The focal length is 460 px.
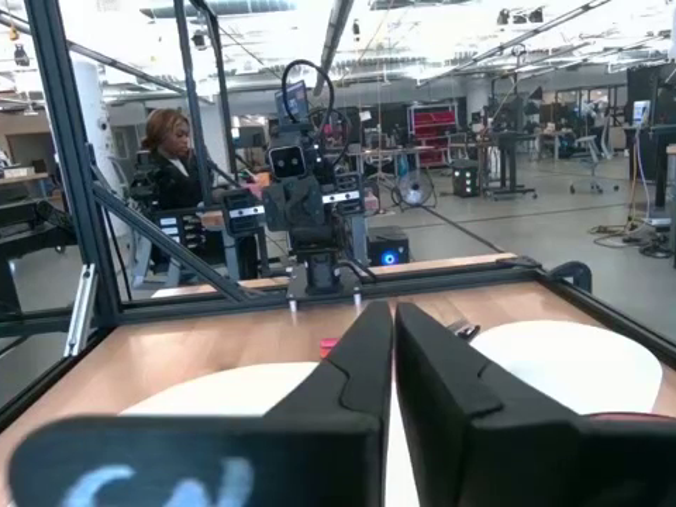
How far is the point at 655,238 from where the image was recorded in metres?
3.359

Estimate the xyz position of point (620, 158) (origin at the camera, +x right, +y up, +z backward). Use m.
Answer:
(2.941, 0.990, -4.632)

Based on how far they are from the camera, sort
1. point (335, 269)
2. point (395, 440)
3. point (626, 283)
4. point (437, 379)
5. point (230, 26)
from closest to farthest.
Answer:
1. point (437, 379)
2. point (395, 440)
3. point (335, 269)
4. point (626, 283)
5. point (230, 26)

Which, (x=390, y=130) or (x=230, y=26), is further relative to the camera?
(x=390, y=130)

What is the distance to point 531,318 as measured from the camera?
0.631 m

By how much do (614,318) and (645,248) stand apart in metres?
3.365

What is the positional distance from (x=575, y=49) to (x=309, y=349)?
5.192m

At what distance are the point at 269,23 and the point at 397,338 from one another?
4637 mm

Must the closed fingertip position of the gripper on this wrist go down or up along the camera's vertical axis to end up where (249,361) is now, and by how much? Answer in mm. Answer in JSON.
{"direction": "down", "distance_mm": 121}

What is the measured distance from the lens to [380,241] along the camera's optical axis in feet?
10.090

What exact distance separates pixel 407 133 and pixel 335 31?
3.856ft

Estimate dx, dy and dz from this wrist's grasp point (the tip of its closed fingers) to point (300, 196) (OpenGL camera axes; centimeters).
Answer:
(-6.2, 9.3, -49.5)

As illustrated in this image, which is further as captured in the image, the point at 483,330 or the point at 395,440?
the point at 483,330

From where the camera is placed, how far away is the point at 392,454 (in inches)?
15.10

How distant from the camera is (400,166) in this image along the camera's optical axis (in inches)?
183.79

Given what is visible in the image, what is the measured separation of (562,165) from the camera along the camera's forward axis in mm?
4779

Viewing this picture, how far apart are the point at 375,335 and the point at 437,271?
765mm

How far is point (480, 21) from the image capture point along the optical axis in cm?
442.6

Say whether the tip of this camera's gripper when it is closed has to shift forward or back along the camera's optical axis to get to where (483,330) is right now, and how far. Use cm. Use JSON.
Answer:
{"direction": "forward", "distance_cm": 50.4}

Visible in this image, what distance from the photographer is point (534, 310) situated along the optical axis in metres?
0.658

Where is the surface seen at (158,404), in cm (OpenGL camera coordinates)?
(-18.9, -16.0, -48.7)

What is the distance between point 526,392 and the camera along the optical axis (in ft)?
0.205

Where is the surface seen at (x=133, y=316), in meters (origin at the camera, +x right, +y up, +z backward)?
(-0.345, -0.105, -0.780)

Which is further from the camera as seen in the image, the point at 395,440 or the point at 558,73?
the point at 558,73

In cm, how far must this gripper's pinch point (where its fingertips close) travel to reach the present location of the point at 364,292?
66.7

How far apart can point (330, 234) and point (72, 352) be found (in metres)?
0.418

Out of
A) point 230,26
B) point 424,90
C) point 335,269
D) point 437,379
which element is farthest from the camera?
point 424,90
